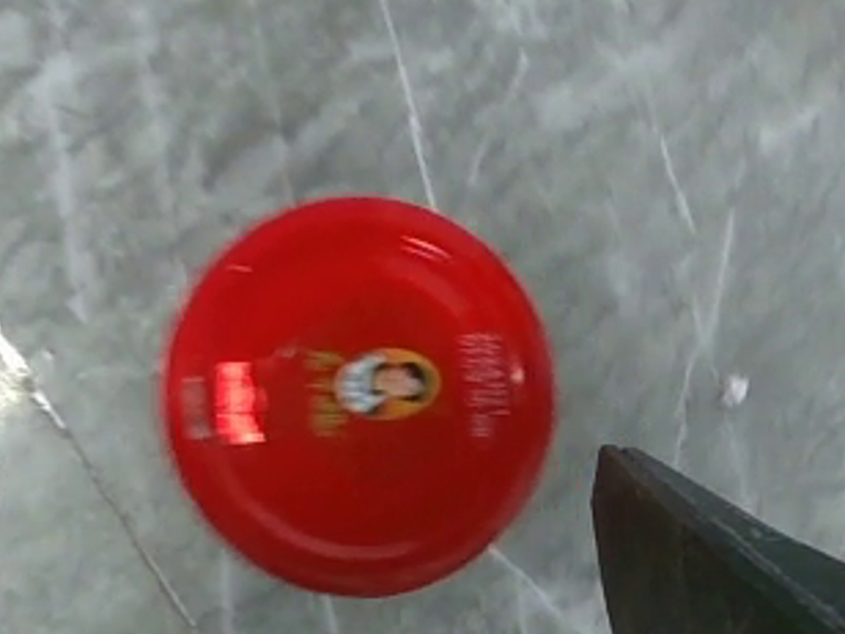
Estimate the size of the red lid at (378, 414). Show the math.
Physical size ≈ 6.4 cm
Edges: (220, 256), (498, 534)
Size in pixels = √((498 − 220)² + (534 − 256)²) = 393 px
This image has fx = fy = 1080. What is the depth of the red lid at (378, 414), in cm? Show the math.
Distance = focal length × physical size / size in pixels = 1080 × 6.4 / 393 = 17.6 cm
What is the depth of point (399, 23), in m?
0.324
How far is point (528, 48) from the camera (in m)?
0.328
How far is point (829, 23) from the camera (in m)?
0.342
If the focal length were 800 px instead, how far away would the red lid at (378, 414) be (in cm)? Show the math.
Distance = focal length × physical size / size in pixels = 800 × 6.4 / 393 = 13.0 cm
